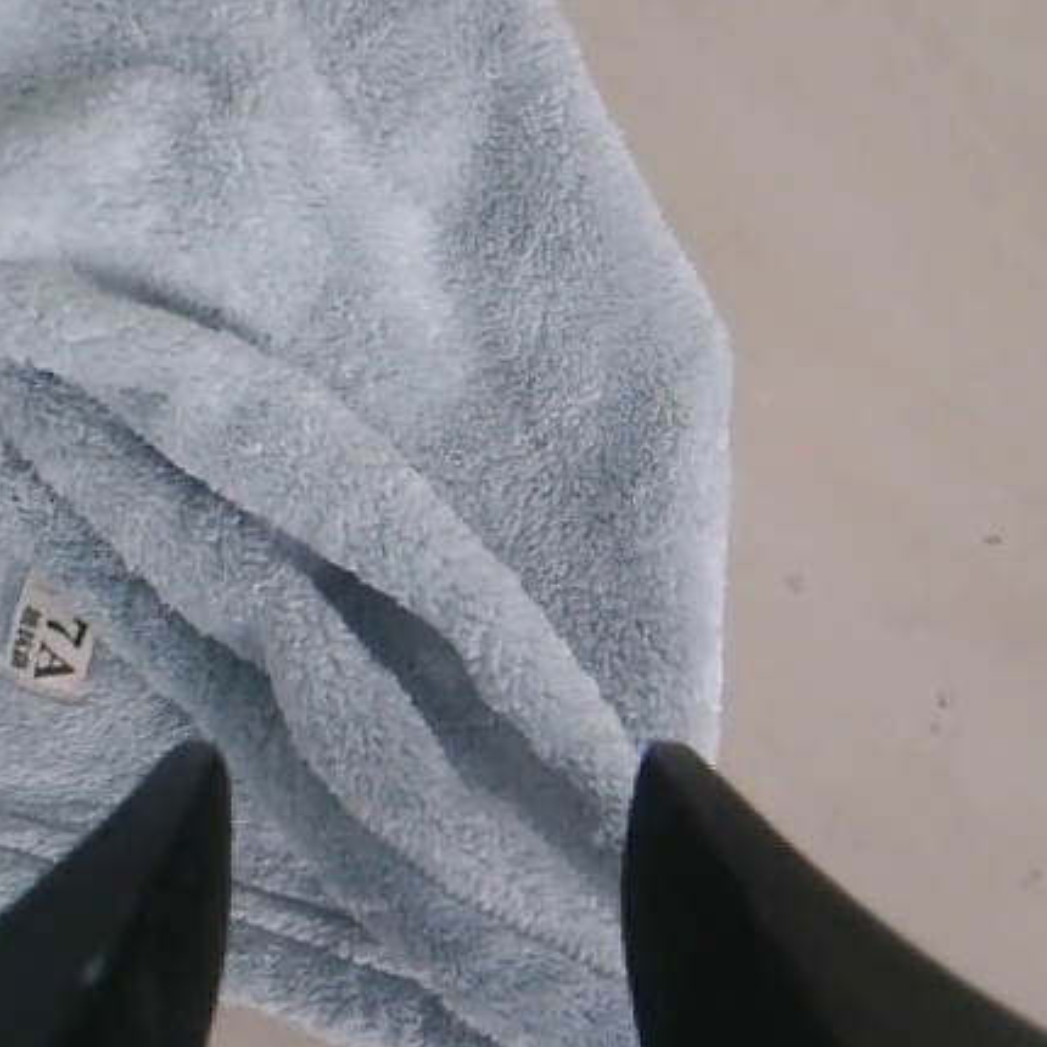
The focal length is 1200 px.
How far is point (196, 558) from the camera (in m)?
0.272
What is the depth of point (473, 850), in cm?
25.3
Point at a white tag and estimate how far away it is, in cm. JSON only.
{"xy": [49, 646], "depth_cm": 27.6}
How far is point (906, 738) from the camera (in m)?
0.259
